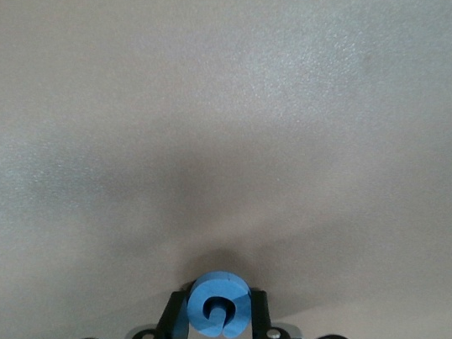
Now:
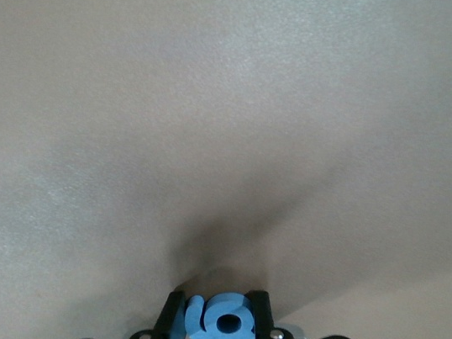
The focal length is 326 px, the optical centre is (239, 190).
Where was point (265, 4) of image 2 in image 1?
[291, 180]
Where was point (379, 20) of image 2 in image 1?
[381, 214]
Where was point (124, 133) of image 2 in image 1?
[143, 253]
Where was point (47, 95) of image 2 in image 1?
[82, 207]
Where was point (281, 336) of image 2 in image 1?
on the gripper
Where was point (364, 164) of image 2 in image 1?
[342, 321]
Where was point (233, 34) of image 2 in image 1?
[258, 197]
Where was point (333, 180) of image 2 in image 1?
[313, 329]
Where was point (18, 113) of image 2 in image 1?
[51, 216]
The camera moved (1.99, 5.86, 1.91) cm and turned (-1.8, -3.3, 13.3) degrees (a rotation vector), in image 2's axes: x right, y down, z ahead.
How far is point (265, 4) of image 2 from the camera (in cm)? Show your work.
Same point in image 1: (291, 180)
Lens distortion: small
With the camera's turn undone = (291, 180) rotated by (1.8, 3.3, -13.3) degrees = (305, 156)
Parallax in y = 156 - 4 = 152 px
Pixels from centre = 156 - 190 = -34 px
Depth = (focal length × move down - pixels from centre × move ahead) / parallax = (326 × 5.86 - (-34) × 1.91) / 152 = (1910.36 - (-64.94)) / 152 = 1975.3 / 152 = 13.0 cm
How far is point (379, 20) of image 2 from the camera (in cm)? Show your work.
Same point in image 1: (381, 214)
Lens distortion: small
With the camera's turn undone = (381, 214) rotated by (1.8, 3.3, -13.3) degrees = (404, 168)
Parallax in y = 168 - 20 = 148 px
Pixels from centre = 168 - 190 = -22 px
Depth = (focal length × move down - pixels from centre × move ahead) / parallax = (326 × 5.86 - (-22) × 1.91) / 148 = (1910.36 - (-42.02)) / 148 = 1952.38 / 148 = 13.2 cm
